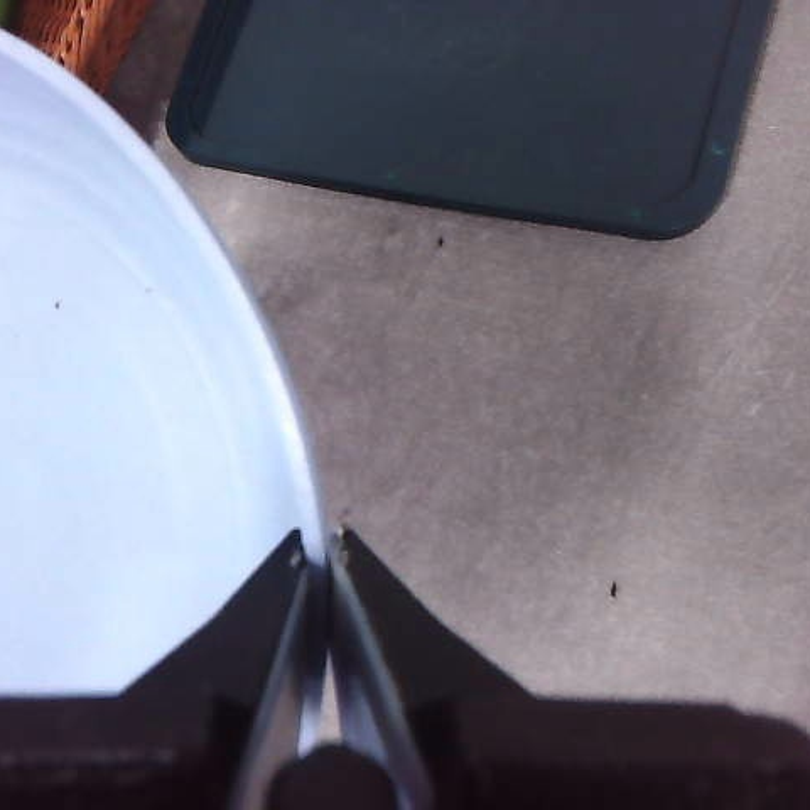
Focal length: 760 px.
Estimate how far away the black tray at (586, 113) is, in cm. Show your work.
Real size ≈ 27.1 cm
Opposite edges: (167, 118), (741, 118)
Size in pixels = 741 − 167 = 574 px
Depth = focal length × real size / size in pixels = 760 × 27.1 / 574 = 35.9 cm
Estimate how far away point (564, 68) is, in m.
0.35
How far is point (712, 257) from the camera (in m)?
0.32
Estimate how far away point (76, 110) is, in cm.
13.6
